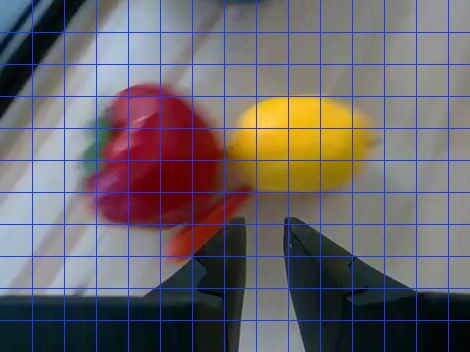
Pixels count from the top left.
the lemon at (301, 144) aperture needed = 4.5 cm
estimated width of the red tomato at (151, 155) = 5.0 cm
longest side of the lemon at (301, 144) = 6.8 cm
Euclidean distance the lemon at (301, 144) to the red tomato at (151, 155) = 6.3 cm
